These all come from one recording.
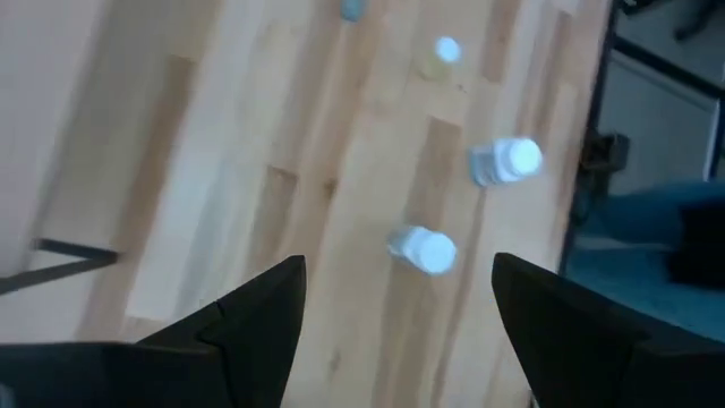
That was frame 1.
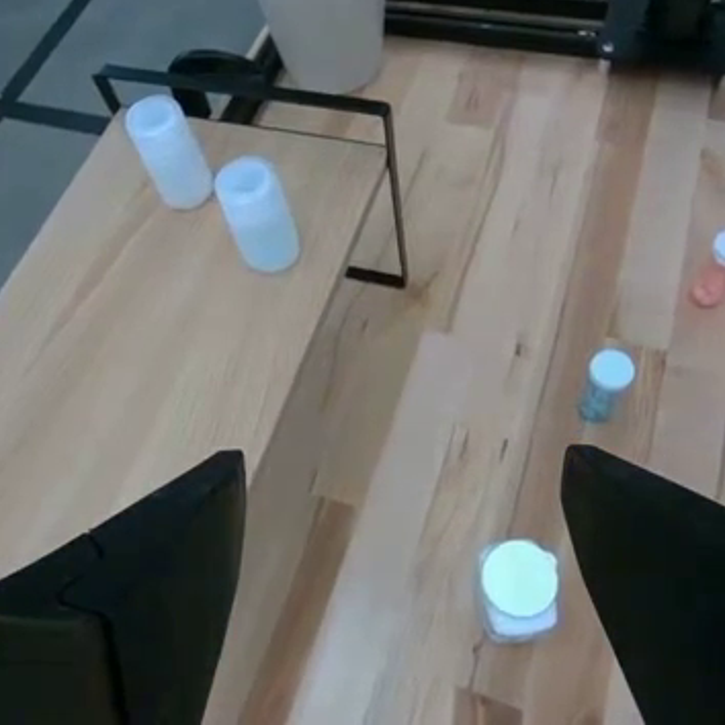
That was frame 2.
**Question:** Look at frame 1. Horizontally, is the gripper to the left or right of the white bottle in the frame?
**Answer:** left

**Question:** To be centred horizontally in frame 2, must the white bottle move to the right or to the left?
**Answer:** right

